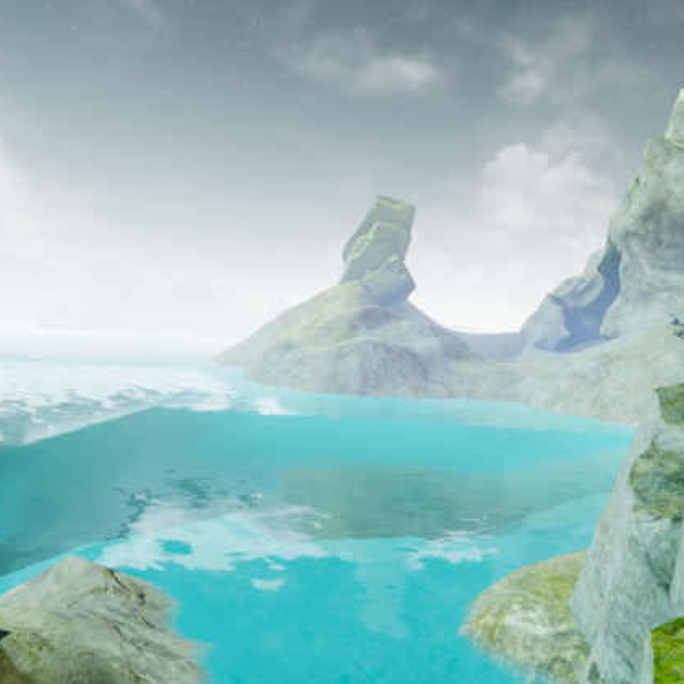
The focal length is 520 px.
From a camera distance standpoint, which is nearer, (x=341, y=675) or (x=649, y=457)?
(x=649, y=457)

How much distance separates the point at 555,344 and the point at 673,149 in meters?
25.7

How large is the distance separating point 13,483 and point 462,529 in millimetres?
27098

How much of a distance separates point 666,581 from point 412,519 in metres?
22.9

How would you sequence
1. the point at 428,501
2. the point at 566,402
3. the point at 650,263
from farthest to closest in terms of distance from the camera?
the point at 650,263 → the point at 566,402 → the point at 428,501

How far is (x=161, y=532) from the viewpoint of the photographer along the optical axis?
12983 mm

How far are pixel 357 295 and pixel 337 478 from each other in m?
38.2

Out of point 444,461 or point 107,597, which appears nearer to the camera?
point 107,597

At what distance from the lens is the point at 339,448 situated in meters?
35.8

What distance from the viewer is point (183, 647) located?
7573 millimetres

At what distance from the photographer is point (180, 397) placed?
6212cm

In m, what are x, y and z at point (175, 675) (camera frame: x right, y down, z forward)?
(-2.06, 4.21, 6.70)

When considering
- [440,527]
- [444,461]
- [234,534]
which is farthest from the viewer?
[444,461]

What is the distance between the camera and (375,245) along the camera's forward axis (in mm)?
74555

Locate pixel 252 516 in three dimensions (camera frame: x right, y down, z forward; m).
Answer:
(-5.15, 10.32, 31.05)

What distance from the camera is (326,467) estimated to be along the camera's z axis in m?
34.9

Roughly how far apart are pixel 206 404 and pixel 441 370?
2379cm

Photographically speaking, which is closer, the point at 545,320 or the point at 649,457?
the point at 649,457

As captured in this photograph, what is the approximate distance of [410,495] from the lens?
28.7 meters

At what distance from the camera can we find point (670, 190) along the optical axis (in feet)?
161

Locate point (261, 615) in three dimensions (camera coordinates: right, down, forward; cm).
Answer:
(-137, 481, 921)

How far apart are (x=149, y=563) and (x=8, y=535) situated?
25.2 metres

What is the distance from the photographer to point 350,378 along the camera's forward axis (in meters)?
43.2
